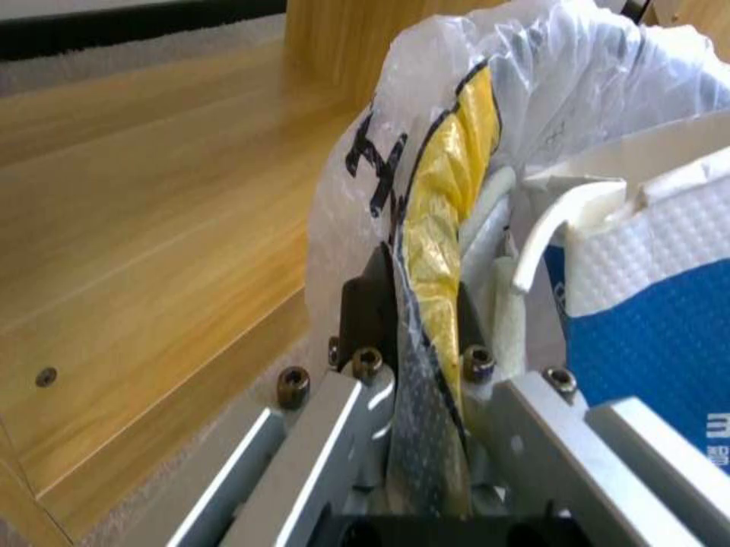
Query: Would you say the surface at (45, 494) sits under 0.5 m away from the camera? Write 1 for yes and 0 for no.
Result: 1
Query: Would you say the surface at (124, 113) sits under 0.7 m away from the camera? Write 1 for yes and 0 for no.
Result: 1
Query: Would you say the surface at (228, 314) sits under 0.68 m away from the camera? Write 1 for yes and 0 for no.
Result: 1
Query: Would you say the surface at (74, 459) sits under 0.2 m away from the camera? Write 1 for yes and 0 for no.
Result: 0
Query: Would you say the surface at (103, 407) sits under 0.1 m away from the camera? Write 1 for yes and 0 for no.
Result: 0
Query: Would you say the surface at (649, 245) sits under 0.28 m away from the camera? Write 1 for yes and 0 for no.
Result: 1
